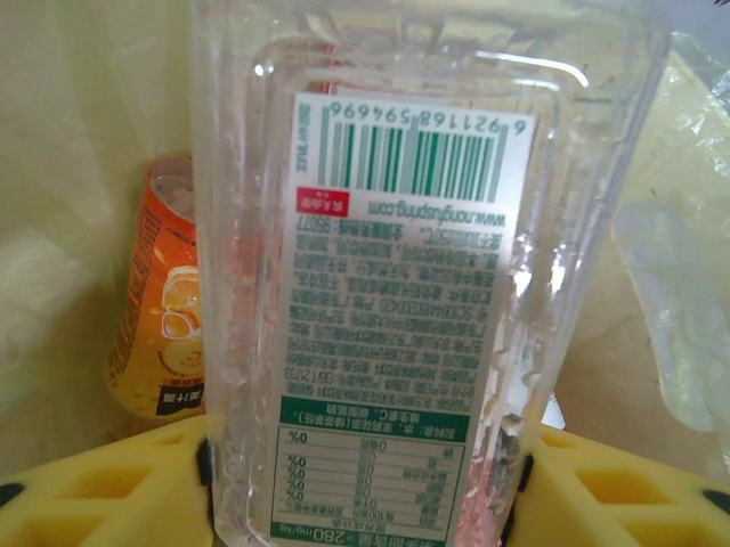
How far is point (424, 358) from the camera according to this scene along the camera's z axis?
0.228ft

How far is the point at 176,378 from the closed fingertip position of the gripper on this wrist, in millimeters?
154

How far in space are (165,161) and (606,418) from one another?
0.721ft

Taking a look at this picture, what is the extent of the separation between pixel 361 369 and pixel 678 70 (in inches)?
5.38

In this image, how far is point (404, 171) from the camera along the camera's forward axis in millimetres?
63

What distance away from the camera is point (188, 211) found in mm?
172

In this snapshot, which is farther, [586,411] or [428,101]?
[586,411]

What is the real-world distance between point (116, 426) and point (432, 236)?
9.05 inches

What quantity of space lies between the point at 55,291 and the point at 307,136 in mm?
156

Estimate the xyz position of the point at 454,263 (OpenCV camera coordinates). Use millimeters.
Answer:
(14, -2, 66)

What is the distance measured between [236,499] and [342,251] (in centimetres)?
4.8

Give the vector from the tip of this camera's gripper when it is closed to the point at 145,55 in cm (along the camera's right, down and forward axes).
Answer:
(-6.3, -10.0, 3.7)

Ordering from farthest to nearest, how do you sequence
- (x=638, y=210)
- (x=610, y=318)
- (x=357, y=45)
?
1. (x=610, y=318)
2. (x=638, y=210)
3. (x=357, y=45)

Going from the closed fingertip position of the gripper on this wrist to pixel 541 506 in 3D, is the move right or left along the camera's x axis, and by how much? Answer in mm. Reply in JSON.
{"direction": "right", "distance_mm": 28}

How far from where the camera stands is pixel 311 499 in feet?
0.25

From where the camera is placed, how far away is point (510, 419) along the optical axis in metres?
0.07

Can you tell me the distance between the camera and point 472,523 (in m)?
0.08

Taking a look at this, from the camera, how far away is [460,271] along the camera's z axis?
0.07m

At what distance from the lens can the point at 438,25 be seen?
6.1cm

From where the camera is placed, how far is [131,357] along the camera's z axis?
212 millimetres

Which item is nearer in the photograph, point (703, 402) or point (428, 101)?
point (428, 101)

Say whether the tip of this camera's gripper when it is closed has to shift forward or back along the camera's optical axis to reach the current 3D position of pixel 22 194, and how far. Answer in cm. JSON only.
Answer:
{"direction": "forward", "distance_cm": 4.0}

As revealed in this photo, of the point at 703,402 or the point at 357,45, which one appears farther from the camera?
the point at 703,402

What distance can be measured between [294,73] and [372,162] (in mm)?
16

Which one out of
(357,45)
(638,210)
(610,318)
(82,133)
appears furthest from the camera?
(610,318)

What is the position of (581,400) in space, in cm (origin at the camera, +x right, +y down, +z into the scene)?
(10.6, 5.8, 21.0)

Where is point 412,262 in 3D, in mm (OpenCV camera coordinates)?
(8, -2, 66)
